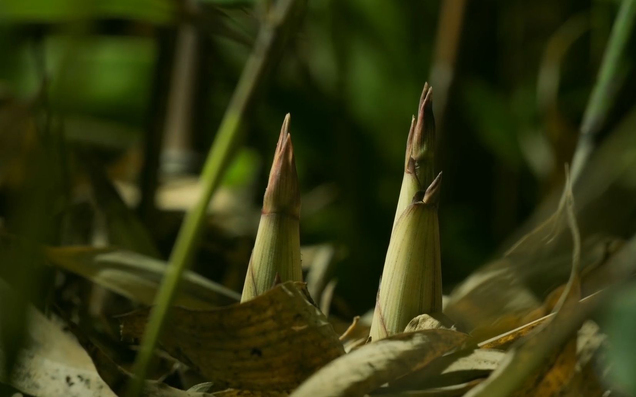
Question: Along the viewing direction, how far away is the blurred green leaf at <138, 275>?
A: 5 cm
B: 10 cm
C: 18 cm
D: 35 cm
Answer: D

